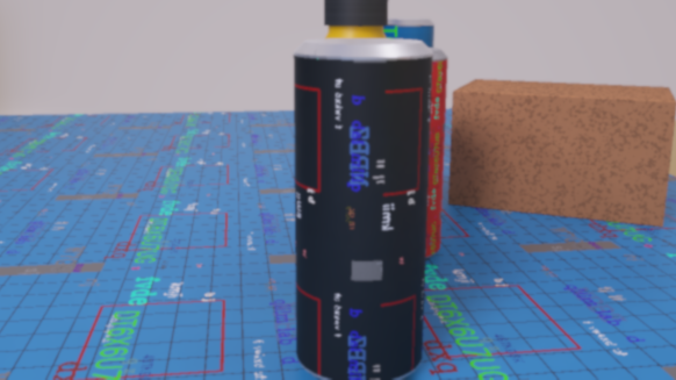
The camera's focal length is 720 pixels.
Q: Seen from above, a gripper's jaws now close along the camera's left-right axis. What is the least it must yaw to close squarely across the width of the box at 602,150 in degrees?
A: 69°.
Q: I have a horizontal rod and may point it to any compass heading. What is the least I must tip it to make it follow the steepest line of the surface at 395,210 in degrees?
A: 90°.
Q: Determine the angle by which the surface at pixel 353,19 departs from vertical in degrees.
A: 0°.
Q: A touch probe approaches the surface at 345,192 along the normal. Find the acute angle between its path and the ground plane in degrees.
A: 0°.
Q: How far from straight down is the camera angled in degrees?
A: 75°.
